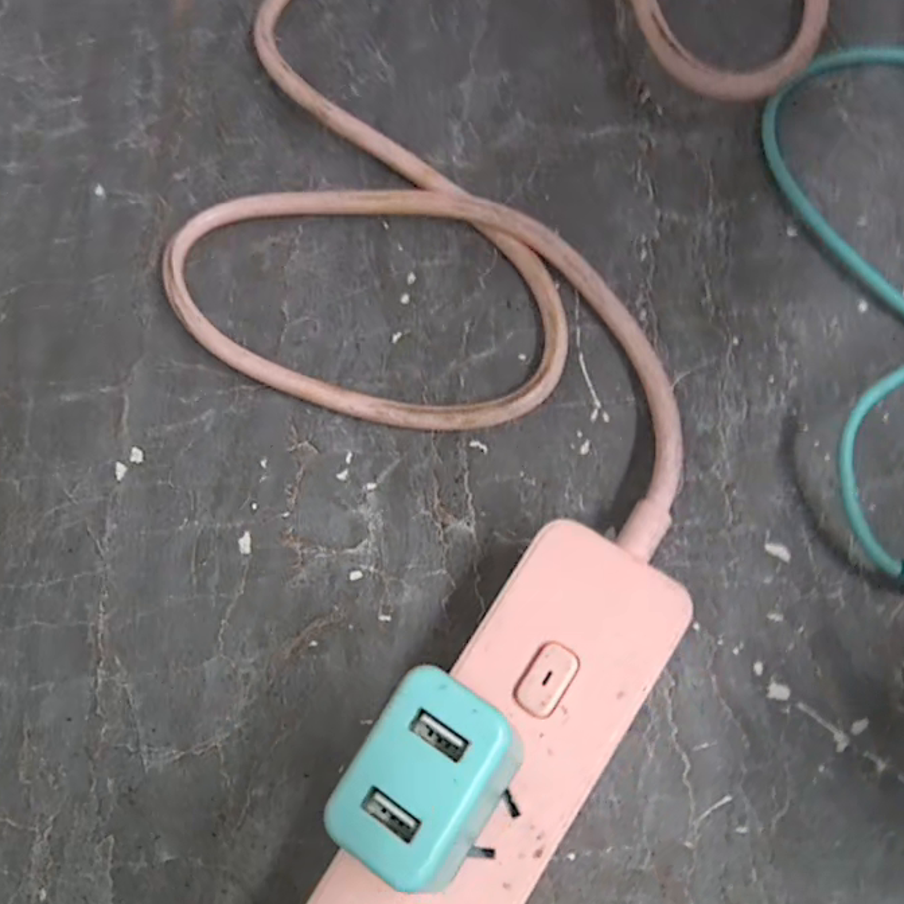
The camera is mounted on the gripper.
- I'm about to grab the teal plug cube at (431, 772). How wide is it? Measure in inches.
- 1.2 in
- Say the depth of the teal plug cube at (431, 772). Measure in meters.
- 0.185 m
